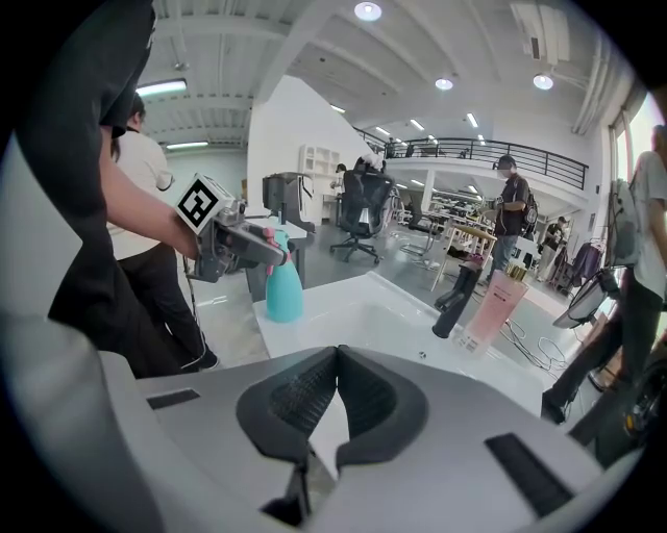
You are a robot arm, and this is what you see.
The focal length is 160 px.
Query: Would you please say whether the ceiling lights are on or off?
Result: The ceiling lights are on.
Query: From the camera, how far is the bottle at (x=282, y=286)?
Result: roughly 0.30m
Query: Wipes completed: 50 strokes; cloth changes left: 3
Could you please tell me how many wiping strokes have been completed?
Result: 50 wiping strokes have been completed.
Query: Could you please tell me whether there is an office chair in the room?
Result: Yes, there is.
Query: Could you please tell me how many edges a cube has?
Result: A cube has 12 edges.
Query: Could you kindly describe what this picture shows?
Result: A gripper's dark fingers point towards a white table with a teal spray bottle and a pink item on it, in a bright open workspace with several people.
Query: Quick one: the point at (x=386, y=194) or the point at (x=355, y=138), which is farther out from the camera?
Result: the point at (x=355, y=138)
